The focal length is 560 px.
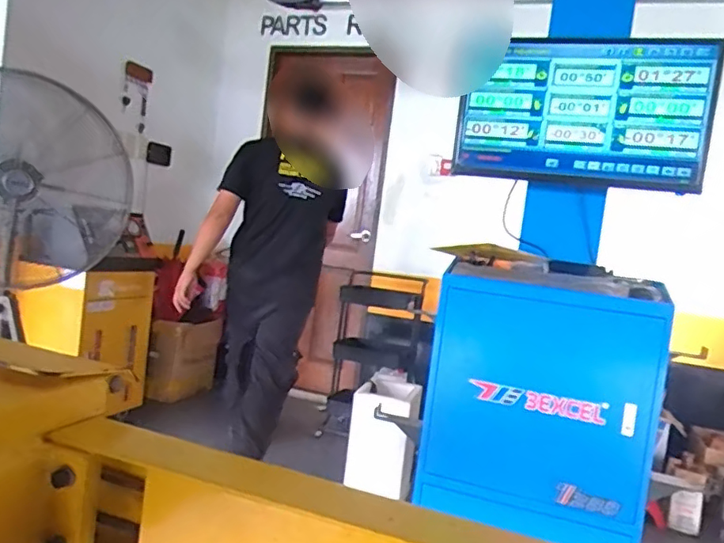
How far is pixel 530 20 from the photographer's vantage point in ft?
5.80

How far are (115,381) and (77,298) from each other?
1601 millimetres

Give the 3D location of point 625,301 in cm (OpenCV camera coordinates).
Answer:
(67.0, 7.8, 143.4)

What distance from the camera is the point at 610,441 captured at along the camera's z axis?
144.7 centimetres

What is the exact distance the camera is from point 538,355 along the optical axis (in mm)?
1512

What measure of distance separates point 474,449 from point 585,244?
28.27 inches

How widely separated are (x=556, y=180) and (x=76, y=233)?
5.900 feet

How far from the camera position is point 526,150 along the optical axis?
1.73 meters

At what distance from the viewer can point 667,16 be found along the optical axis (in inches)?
69.75

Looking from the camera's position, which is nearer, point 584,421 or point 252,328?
point 584,421

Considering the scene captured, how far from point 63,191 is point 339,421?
1.60 meters

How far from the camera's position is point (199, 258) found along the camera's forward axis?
2.00 metres

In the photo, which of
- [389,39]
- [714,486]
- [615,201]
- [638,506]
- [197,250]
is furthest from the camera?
[615,201]

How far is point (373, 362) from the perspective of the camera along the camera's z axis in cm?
294.1

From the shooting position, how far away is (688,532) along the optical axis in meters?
2.14

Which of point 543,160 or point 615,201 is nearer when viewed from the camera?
point 543,160

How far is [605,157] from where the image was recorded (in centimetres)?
166.1

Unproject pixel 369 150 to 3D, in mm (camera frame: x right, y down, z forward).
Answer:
(41, -625, 2920)

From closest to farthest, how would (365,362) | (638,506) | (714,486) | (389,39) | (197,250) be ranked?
(638,506), (389,39), (197,250), (714,486), (365,362)

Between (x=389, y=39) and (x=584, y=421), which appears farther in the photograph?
(x=389, y=39)

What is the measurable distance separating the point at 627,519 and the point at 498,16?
1.42 m

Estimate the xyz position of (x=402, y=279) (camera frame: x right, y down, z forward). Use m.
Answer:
(0.206, 0.039, 2.877)

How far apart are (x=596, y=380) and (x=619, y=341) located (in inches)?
4.64
